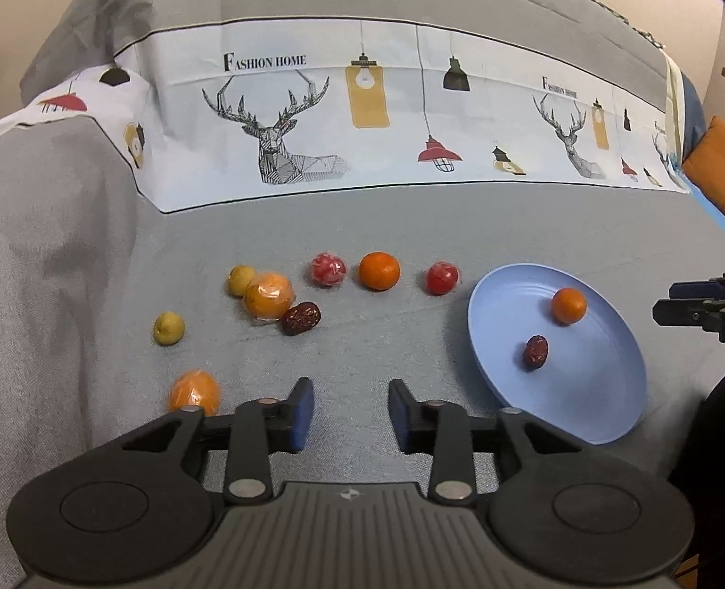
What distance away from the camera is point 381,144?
504 millimetres

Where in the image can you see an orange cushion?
(716, 165)

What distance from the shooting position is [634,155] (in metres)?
0.72

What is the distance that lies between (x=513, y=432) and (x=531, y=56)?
77.2cm

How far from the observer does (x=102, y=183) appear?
0.25 m

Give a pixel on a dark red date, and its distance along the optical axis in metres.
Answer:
(535, 352), 0.270 metres

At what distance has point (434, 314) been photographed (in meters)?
0.31

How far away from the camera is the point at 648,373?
0.28 metres

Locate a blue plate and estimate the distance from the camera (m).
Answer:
(594, 402), 0.254 m

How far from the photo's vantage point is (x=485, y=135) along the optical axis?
22.10 inches

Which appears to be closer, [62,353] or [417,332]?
[62,353]

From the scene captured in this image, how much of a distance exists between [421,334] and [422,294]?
0.161ft

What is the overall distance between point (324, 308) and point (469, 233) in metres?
0.21

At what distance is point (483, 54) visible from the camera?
1.689 feet

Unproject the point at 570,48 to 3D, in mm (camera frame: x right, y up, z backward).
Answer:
(489, 575, -557)

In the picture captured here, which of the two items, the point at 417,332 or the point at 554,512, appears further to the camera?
the point at 417,332

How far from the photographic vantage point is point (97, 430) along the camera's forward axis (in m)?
0.18

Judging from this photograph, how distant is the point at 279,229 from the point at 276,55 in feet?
0.98

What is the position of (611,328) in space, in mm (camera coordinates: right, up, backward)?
(268, -35, -307)

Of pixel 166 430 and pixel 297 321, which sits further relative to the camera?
pixel 297 321
